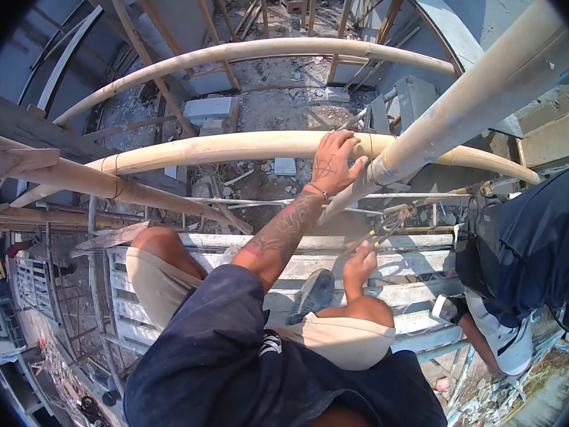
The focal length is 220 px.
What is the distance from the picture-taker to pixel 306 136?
0.46 meters

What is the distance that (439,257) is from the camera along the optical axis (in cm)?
65.2

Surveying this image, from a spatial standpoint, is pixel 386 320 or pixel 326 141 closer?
pixel 386 320

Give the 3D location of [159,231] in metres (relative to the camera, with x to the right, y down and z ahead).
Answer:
(-0.190, 0.026, 0.294)

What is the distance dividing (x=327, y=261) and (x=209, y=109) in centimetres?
223.1

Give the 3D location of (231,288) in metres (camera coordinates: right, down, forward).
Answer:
(-0.067, 0.093, 0.257)

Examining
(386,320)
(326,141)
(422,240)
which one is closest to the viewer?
(386,320)

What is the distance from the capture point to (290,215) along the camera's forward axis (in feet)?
1.25

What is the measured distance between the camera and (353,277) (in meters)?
0.45

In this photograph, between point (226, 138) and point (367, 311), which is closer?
point (367, 311)

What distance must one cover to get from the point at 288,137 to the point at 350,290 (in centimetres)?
36.6

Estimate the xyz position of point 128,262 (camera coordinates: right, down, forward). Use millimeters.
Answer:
(-240, 72, 267)

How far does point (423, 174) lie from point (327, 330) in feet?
6.28

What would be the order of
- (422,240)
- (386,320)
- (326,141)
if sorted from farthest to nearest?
(422,240) > (326,141) > (386,320)

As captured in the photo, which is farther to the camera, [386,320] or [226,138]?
[226,138]

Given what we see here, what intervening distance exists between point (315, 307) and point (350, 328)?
1.216ft

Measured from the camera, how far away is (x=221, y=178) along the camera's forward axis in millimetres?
2707

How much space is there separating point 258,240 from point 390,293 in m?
0.55

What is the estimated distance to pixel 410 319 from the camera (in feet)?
2.05

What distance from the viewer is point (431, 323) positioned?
2.022 feet

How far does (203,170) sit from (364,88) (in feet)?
8.42

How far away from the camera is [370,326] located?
23.6 cm

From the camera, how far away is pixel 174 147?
45.5cm
